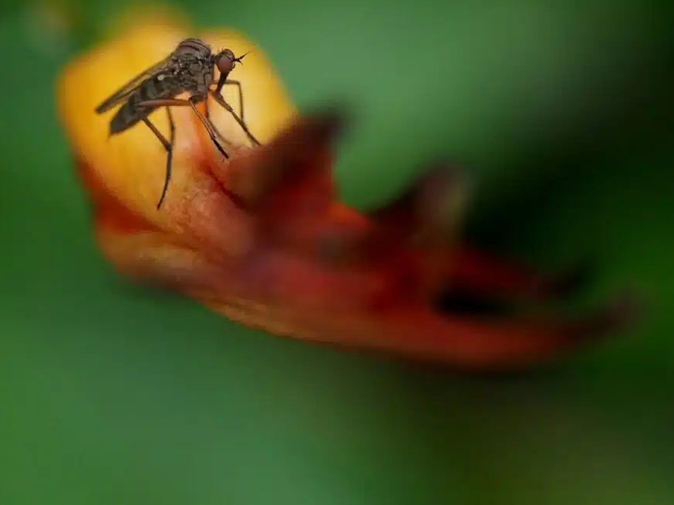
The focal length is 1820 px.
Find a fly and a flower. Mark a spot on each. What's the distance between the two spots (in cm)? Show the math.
Fly: pixel (170, 89), depth: about 4.7 cm
Flower: pixel (291, 223), depth: about 4.4 cm
Gap across the image: about 0.5 cm
Depth gap = 4.7 - 4.4 = 0.3 cm
Distance = sqrt(gap across the image^2 + depth gap^2) = sqrt(0.5^2 + 0.3^2) = 0.6 cm
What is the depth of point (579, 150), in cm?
8.1
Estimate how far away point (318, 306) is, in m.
0.043
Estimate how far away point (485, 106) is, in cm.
7.6
